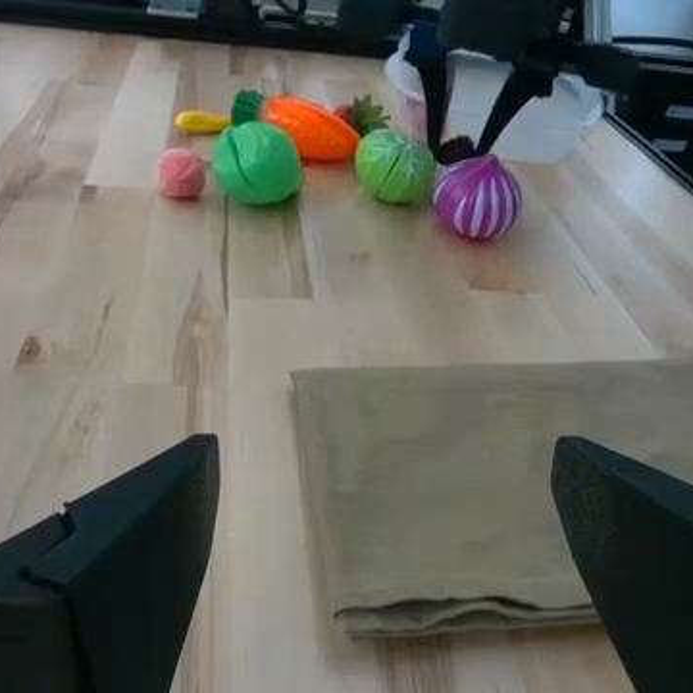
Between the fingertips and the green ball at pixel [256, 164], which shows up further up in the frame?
The green ball at pixel [256, 164] is further up in the frame.

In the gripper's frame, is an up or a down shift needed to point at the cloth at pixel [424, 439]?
To aim directly at the cloth at pixel [424, 439], the end effector must shift, in its own frame, down.

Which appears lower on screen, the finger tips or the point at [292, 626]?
The point at [292, 626] is lower in the picture.

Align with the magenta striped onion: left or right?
To line up with the magenta striped onion, the gripper must shift right.

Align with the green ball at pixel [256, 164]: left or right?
To line up with the green ball at pixel [256, 164], the gripper must shift left.

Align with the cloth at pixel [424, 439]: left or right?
To line up with the cloth, the gripper must shift right.

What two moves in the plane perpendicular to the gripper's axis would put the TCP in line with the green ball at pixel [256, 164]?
The in-plane displacement from the gripper axis to the green ball at pixel [256, 164] amounts to 5.4 cm left and 3.5 cm up.

